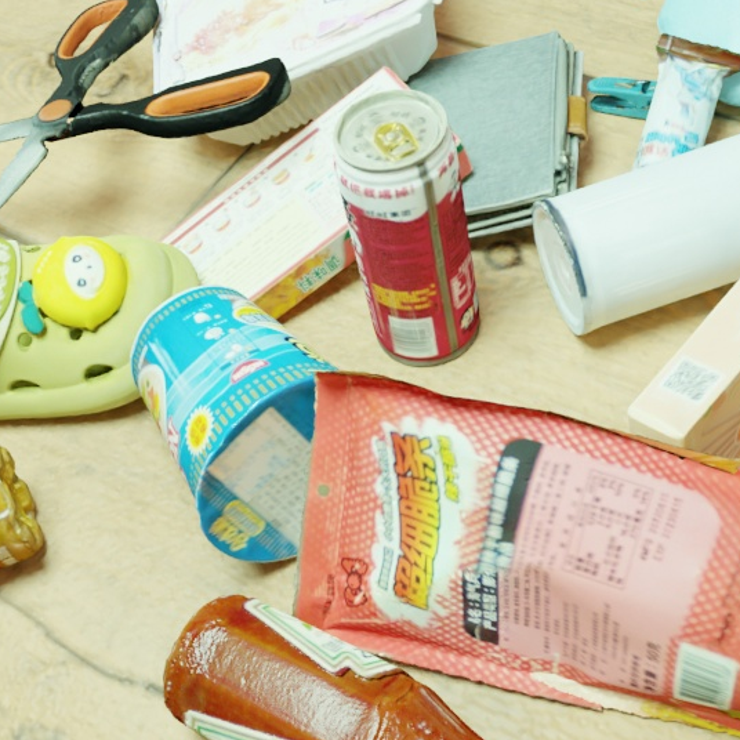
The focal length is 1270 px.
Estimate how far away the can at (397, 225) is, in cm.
58.4
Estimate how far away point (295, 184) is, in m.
0.649
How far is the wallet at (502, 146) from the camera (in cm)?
67.8
